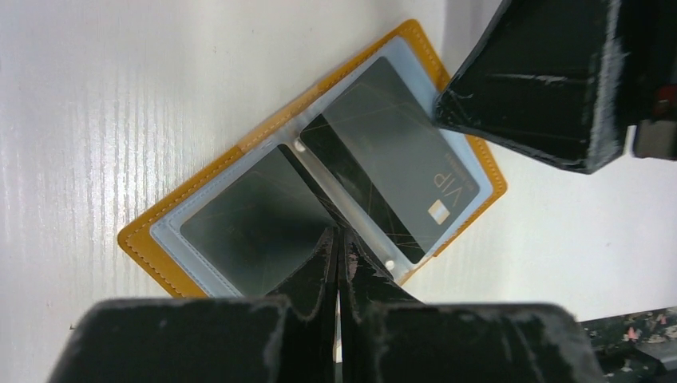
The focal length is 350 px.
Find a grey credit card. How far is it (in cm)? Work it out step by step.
Position in the image: (398, 167)
Endpoints: (340, 95), (453, 222)
Size in pixels = √((453 - 340)² + (222 - 95)²) = 170 px
True size ≈ 8.5 cm
Depth = focal length × true size / size in pixels = 350 × 8.5 / 170 = 17.5 cm
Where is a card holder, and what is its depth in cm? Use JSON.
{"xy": [349, 163], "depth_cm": 15.4}
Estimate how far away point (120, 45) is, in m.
0.129
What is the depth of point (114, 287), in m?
0.138
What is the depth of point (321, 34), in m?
0.152
